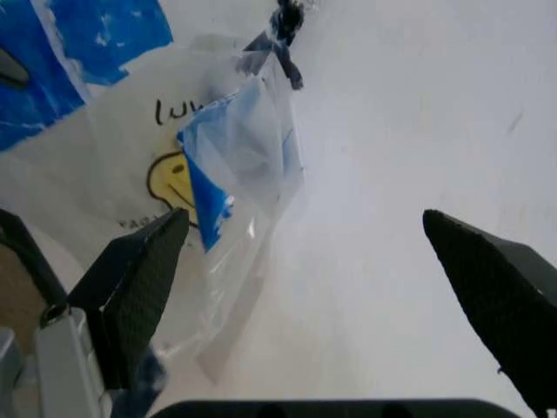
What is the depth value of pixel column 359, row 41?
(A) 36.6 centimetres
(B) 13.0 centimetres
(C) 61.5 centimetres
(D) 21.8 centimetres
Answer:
A
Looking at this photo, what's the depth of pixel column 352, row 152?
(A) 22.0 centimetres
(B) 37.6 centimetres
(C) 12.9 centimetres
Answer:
B
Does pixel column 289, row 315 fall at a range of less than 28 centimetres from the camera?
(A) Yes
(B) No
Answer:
B
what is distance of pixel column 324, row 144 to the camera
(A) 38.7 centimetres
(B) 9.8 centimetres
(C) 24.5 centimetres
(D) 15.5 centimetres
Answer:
A
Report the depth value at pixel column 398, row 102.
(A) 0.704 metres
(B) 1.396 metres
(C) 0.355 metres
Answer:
C
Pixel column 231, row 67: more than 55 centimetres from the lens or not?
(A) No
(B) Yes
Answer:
A
